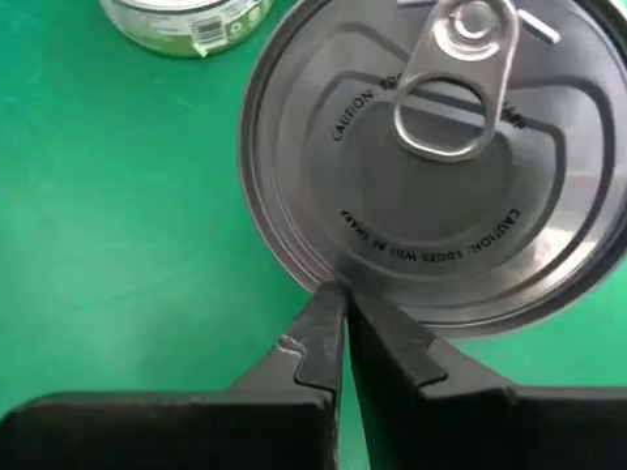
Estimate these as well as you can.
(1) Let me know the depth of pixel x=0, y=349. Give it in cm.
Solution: 16.6 centimeters
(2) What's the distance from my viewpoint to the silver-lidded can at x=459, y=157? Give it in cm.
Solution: 11.5 centimeters
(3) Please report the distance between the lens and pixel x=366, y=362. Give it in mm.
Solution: 83 millimeters
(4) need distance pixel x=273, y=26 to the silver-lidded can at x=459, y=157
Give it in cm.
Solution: 12.9 centimeters
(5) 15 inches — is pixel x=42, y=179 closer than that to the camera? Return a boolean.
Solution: true
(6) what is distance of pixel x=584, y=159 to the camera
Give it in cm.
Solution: 11.3 centimeters
